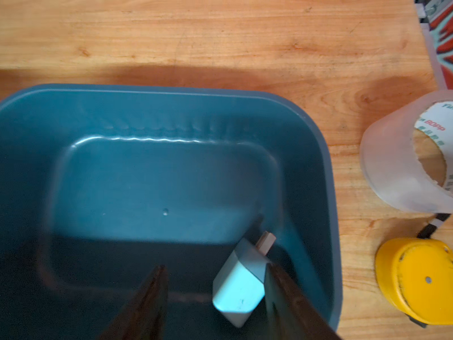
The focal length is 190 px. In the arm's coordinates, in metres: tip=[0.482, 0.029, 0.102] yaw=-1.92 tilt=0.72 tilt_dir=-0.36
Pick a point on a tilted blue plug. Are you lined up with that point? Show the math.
Tilted blue plug: pixel (240, 291)
Spot straight below the gripper: (216, 249)
Offset right in the picture: about 0.017 m
Offset up in the picture: about -0.019 m
Picture right, in the arm's axes = (cos(yaw), sin(yaw)) = (cos(-1.92), sin(-1.92)) = (-0.342, -0.940)
Picture up, in the arm's axes = (-sin(yaw), cos(yaw)) = (0.940, -0.342)
Move = offset right * picture right + offset up * picture up = 0.017 * (-0.342, -0.940) + (-0.019) * (0.940, -0.342) = (-0.024, -0.009) m
New position = tip + move = (0.482, 0.029) + (-0.024, -0.009) = (0.458, 0.020) m
Length of the move = sqrt((-0.024)^2 + (-0.009)^2) = 0.026 m
Lined up (within 0.02 m)? 0.026 >= 0.02, so no
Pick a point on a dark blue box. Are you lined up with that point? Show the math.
Dark blue box: pixel (156, 111)
Spot straight below the gripper: (216, 249)
Offset right in the picture: about -0.051 m
Offset up in the picture: about 0.104 m
Picture right, in the arm's axes = (cos(yaw), sin(yaw)) = (cos(-1.92), sin(-1.92)) = (-0.342, -0.940)
Picture up, in the arm's axes = (-sin(yaw), cos(yaw)) = (0.940, -0.342)
Move = offset right * picture right + offset up * picture up = -0.051 * (-0.342, -0.940) + 0.104 * (0.940, -0.342) = (0.115, 0.012) m
New position = tip + move = (0.482, 0.029) + (0.115, 0.012) = (0.597, 0.041) m
Length of the move = sqrt(0.115^2 + 0.012^2) = 0.116 m
Lined up (within 0.02 m)? 0.116 >= 0.02, so no
